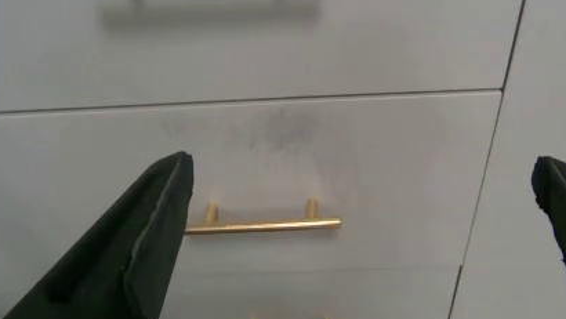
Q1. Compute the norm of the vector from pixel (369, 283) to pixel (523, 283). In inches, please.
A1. 7.7 in.

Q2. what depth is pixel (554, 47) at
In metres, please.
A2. 0.323 m.

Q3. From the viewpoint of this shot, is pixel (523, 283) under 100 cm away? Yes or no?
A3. Yes.

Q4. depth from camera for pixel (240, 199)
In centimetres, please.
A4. 44.4 cm.

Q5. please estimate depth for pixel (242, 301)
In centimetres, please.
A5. 58.6 cm.

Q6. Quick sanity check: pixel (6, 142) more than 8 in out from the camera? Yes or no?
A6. Yes.

